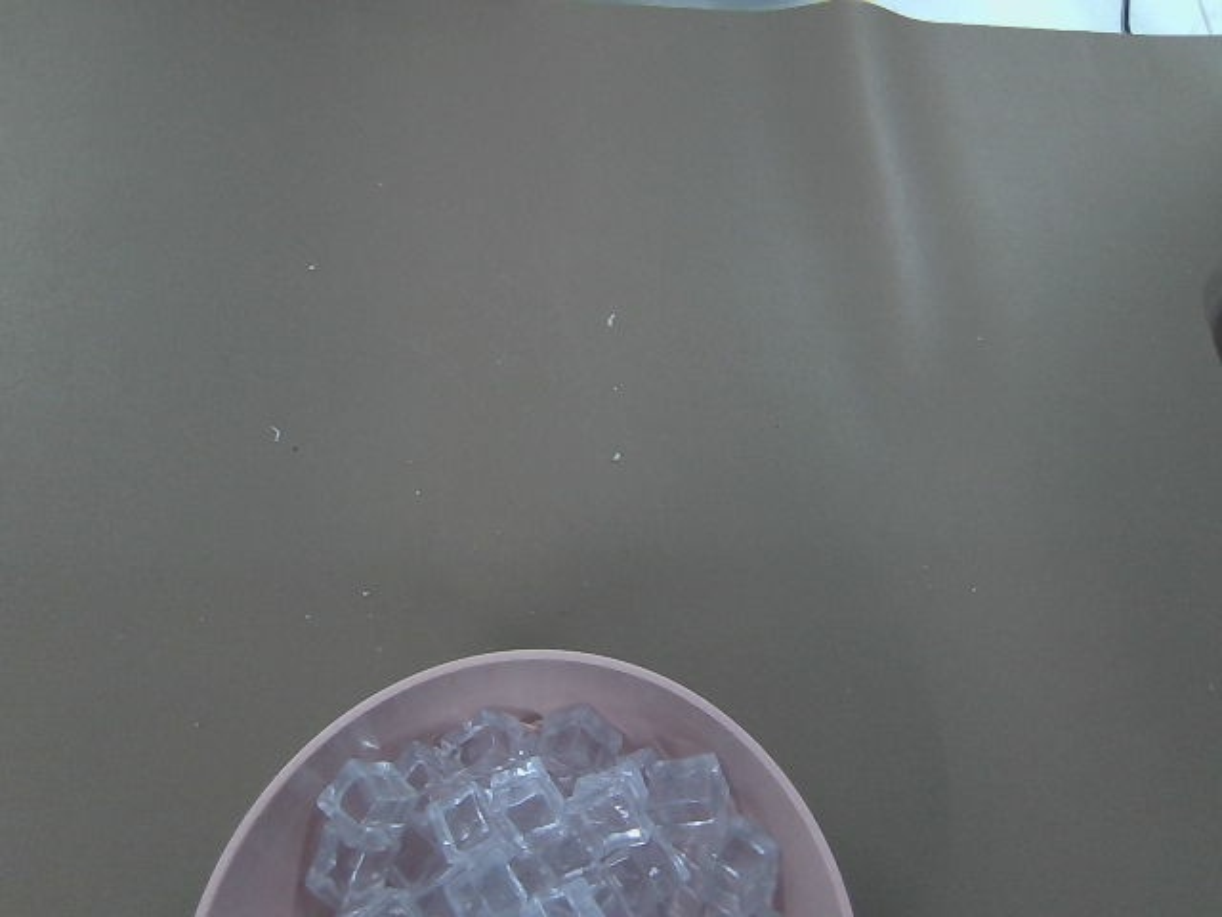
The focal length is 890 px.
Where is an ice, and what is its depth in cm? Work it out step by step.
Pixel: (579, 744)
Endpoints: (544, 758), (608, 724)
Size in the image = sqrt((608 - 544)^2 + (758 - 724)^2) = 72 px
True size: about 2.6 cm
Depth = focal length * true size / size in the image = 890 * 2.6 / 72 = 32.1 cm
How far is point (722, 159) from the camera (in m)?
0.475
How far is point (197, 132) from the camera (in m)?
0.445
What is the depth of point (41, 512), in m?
0.376
